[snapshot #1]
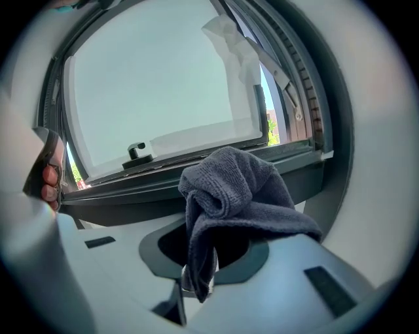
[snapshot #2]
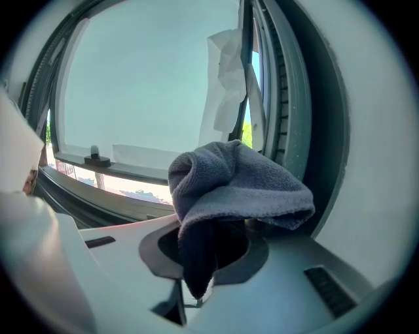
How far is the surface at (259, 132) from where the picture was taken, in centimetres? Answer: 12.7
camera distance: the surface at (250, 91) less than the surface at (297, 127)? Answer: nope
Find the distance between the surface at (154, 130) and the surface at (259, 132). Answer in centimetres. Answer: 23.9
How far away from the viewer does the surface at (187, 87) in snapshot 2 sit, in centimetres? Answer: 19.9
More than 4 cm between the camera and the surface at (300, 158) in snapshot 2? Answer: yep
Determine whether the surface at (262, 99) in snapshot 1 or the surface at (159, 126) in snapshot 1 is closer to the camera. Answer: surface at (262, 99) in snapshot 1
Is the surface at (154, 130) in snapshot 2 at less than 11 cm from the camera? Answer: nope
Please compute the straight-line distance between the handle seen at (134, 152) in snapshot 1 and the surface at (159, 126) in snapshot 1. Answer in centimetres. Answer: 11.4
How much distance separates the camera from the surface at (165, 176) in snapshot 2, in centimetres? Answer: 23.5
